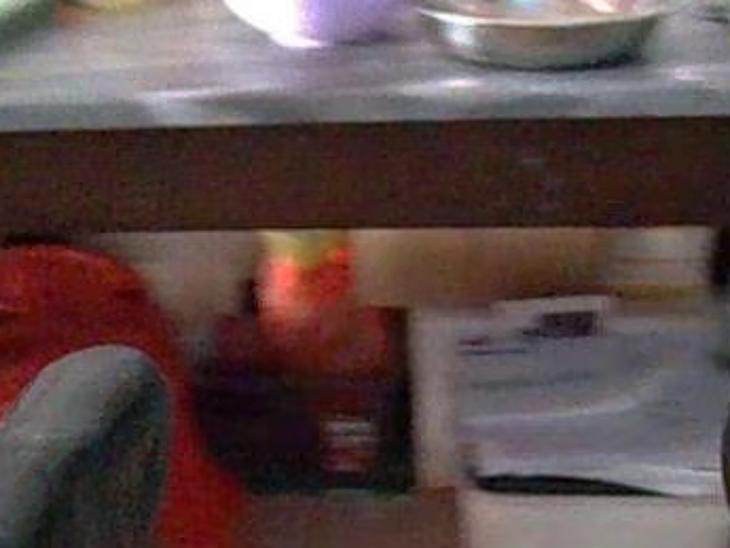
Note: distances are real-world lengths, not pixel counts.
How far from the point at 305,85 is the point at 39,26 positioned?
0.28 m

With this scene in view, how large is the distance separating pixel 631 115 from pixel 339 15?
7.31 inches

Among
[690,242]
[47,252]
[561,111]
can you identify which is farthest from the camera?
[690,242]

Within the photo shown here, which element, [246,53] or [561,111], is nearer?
[561,111]

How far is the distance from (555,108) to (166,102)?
21.4 centimetres

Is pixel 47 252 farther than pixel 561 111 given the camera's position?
Yes

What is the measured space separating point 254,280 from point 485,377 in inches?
14.54

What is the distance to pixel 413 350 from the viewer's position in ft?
3.73

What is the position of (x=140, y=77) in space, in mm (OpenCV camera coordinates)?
(-133, -117, 531)

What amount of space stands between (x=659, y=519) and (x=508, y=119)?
617 millimetres

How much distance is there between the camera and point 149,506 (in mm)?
93

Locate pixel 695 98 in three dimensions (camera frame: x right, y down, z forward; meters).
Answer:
(0.175, -0.093, 0.458)

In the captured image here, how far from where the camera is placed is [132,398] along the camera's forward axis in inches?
3.49

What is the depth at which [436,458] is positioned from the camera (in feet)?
3.97

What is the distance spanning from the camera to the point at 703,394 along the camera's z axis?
38.40 inches

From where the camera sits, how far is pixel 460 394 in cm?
99.4

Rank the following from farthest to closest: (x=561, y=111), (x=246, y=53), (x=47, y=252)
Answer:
1. (x=47, y=252)
2. (x=246, y=53)
3. (x=561, y=111)

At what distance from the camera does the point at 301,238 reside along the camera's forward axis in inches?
43.96

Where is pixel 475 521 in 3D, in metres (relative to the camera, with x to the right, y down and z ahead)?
(0.127, 0.285, 0.967)

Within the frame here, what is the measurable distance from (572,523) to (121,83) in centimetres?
69.7

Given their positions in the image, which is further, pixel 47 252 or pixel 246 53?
pixel 47 252

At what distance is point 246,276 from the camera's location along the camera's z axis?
4.017 ft

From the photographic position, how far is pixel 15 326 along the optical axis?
838 millimetres
